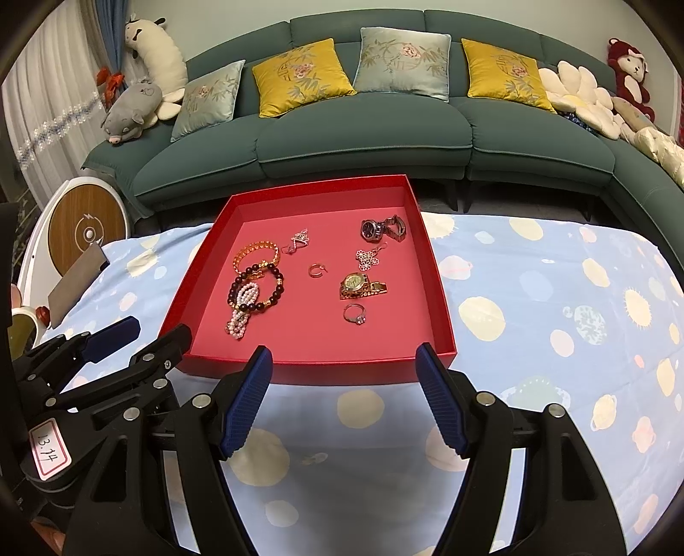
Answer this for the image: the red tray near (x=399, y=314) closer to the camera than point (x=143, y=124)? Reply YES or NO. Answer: YES.
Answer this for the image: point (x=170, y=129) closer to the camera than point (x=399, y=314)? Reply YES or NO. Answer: NO.
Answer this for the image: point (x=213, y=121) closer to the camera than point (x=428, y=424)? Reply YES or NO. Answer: NO.
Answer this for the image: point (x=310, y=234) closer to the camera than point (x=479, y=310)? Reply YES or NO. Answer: NO.
